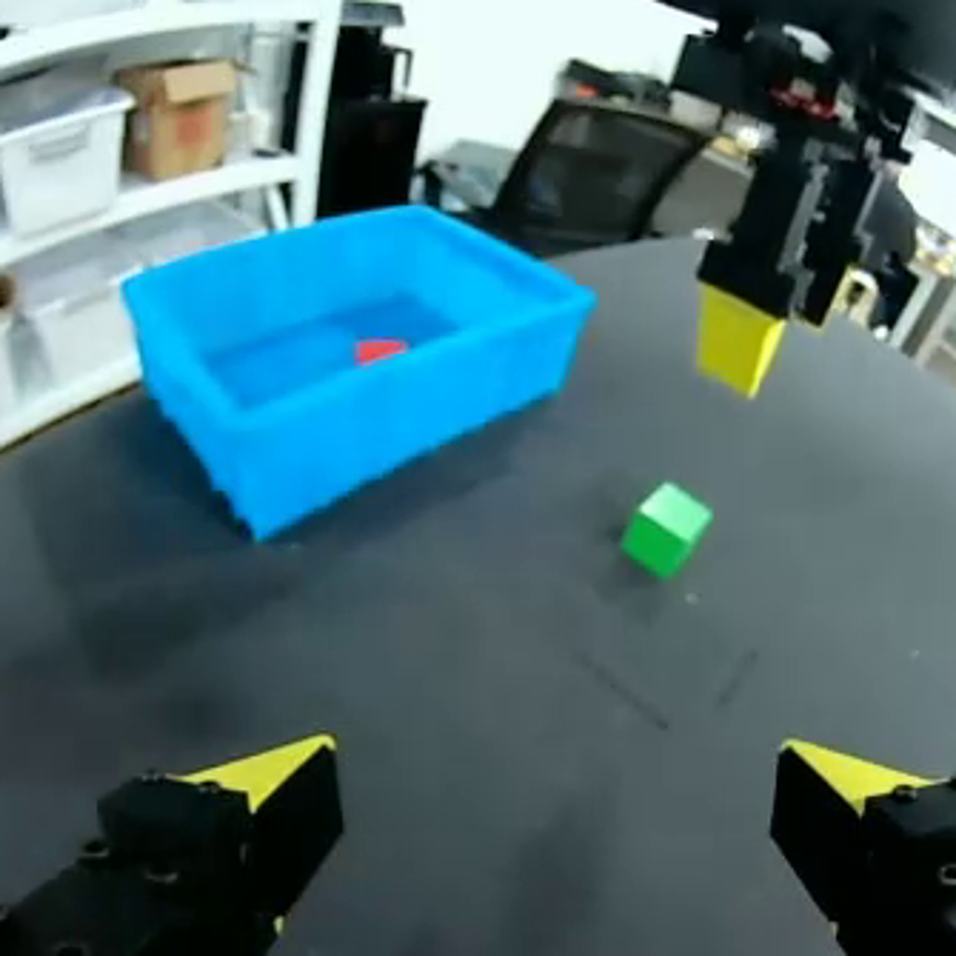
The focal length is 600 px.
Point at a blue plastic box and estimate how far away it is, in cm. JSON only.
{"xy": [255, 326], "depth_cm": 33.6}
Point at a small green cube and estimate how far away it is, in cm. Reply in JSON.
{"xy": [674, 520], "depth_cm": 28.5}
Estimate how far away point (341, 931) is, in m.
0.153
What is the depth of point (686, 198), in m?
2.353
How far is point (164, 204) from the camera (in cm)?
92.9
